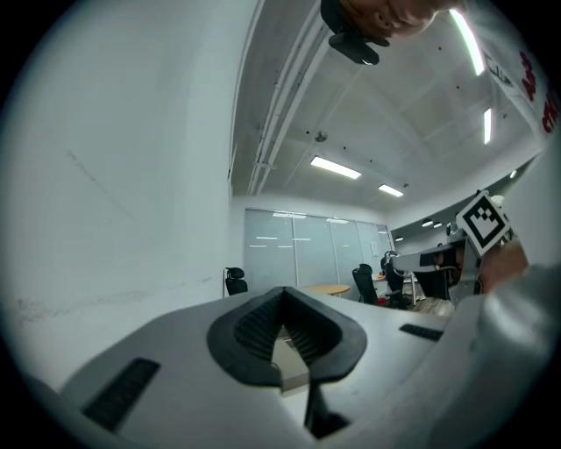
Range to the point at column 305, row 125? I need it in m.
The depth is 2.14 meters.

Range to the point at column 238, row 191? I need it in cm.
Close to 261 centimeters.

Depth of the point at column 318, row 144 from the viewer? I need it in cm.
Roughly 250 centimeters from the viewpoint.

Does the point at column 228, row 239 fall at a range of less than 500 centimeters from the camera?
Yes.

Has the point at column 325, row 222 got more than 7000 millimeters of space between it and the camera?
No.

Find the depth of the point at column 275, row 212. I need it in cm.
Its depth is about 276 centimeters.

